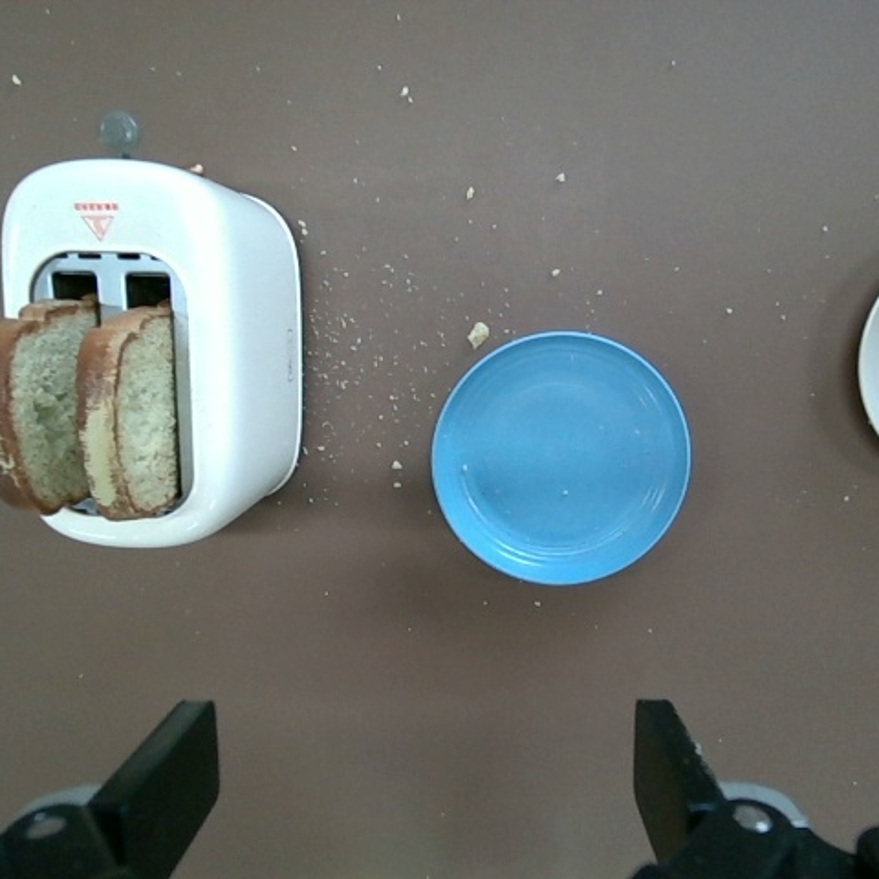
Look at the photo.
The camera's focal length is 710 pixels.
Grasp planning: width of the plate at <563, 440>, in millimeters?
Somewhere near 196 millimeters.
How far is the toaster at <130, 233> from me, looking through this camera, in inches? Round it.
It's 15 inches away.
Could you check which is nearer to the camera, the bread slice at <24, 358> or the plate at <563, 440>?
I'd say the bread slice.
